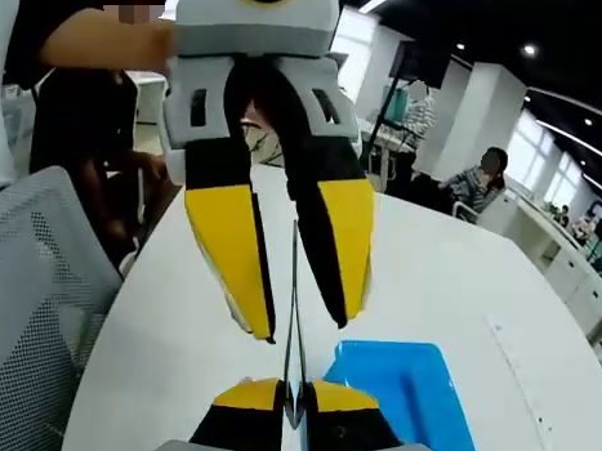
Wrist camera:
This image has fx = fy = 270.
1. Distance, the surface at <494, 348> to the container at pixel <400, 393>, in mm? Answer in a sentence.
As the crow flies, the surface at <494, 348> to the container at pixel <400, 393> is 233 millimetres.
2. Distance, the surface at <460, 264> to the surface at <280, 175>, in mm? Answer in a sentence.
As the crow flies, the surface at <460, 264> to the surface at <280, 175> is 480 millimetres.
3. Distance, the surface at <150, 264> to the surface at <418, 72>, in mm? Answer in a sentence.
As the crow flies, the surface at <150, 264> to the surface at <418, 72> is 1907 millimetres.
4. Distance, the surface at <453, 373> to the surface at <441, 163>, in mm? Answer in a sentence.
As the crow flies, the surface at <453, 373> to the surface at <441, 163> is 4581 millimetres.
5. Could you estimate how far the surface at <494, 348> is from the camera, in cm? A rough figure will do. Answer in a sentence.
Looking through the camera, the surface at <494, 348> is about 33 centimetres away.
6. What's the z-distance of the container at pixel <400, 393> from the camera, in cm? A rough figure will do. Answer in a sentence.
Along the camera's viewing axis, the container at pixel <400, 393> is 24 centimetres out.
